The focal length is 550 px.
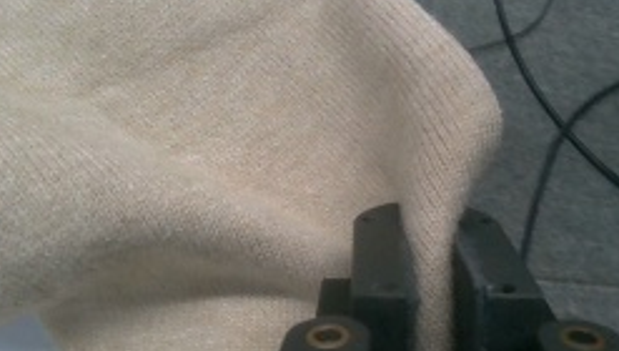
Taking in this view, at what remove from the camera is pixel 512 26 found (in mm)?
917

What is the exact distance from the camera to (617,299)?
745 millimetres

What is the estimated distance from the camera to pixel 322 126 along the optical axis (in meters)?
0.131

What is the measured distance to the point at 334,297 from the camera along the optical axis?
88 mm

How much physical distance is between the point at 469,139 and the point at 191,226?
0.055 metres

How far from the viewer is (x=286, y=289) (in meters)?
0.109

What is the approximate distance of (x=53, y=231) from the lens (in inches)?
4.08

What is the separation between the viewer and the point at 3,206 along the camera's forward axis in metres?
0.102

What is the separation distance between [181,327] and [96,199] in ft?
0.094

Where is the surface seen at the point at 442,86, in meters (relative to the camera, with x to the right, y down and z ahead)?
(0.025, -0.017, 0.102)

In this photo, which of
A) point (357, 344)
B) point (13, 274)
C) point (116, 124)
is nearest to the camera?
point (357, 344)

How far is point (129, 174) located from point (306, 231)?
1.45 inches

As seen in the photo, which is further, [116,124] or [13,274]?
[116,124]

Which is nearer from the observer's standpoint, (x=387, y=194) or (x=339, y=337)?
(x=339, y=337)

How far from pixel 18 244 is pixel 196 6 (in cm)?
7.3

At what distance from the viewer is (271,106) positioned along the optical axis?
0.135 m

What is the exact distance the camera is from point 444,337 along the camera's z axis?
0.085 meters

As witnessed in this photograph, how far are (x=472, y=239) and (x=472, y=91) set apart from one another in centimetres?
2.9

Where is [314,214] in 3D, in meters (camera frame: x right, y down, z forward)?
(0.001, 0.009, 0.118)

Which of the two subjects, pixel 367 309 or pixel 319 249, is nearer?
pixel 367 309

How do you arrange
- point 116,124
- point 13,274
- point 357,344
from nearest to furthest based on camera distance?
1. point 357,344
2. point 13,274
3. point 116,124

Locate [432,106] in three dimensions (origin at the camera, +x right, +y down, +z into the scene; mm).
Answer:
(23, -13, 101)

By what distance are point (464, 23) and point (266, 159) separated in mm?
871
